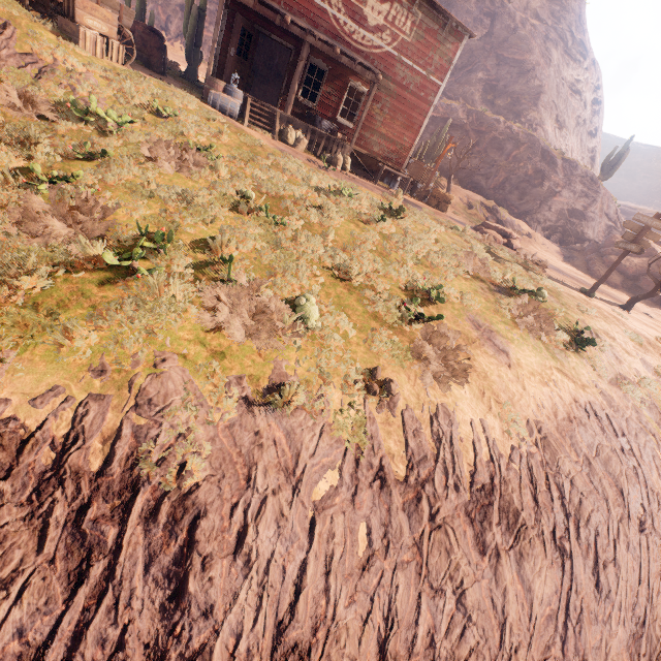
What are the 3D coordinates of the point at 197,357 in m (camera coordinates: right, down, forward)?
(-1.75, 0.36, 4.36)

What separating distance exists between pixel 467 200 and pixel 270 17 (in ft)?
58.7

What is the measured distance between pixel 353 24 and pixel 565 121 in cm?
3950

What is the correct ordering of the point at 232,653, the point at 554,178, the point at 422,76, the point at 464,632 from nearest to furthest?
1. the point at 232,653
2. the point at 464,632
3. the point at 422,76
4. the point at 554,178

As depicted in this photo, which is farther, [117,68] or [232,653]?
[117,68]

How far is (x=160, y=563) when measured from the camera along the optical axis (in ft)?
11.1

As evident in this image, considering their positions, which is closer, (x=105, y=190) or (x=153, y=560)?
(x=153, y=560)

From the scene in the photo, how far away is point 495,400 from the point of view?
6.23 meters

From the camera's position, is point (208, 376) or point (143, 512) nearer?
point (143, 512)

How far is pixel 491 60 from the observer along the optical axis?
3816 centimetres

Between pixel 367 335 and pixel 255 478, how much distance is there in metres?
3.03

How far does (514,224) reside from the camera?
24.6 m

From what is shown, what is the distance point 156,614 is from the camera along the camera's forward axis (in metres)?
3.29

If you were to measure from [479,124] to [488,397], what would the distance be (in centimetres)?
3367

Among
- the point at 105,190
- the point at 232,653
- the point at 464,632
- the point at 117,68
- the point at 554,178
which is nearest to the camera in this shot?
the point at 232,653

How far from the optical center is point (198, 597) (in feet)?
11.3

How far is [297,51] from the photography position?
45.8ft

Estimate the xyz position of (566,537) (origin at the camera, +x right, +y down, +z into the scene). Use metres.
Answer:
(3.97, 3.49, 5.56)

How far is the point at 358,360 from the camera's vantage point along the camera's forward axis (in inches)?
213

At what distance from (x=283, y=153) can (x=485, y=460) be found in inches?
403

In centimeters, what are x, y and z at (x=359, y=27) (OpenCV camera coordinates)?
(125, -1285, 1402)

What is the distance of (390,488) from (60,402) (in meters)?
4.14

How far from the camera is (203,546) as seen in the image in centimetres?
356
